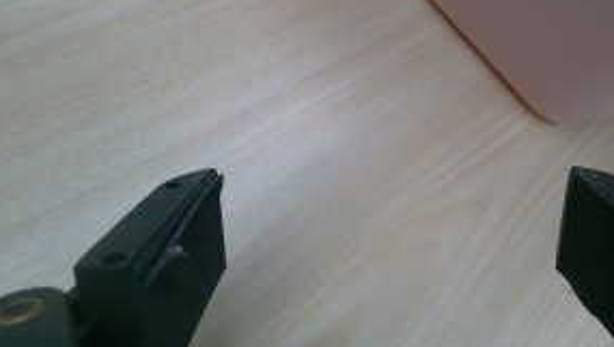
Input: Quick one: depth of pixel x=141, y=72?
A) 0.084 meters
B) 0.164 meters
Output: B
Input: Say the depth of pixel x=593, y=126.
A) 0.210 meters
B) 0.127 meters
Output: A
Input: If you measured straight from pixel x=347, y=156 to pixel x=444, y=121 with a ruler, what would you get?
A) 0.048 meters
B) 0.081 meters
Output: A
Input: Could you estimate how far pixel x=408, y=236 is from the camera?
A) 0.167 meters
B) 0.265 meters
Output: A
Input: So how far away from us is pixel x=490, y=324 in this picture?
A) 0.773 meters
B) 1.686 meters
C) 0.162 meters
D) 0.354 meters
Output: C
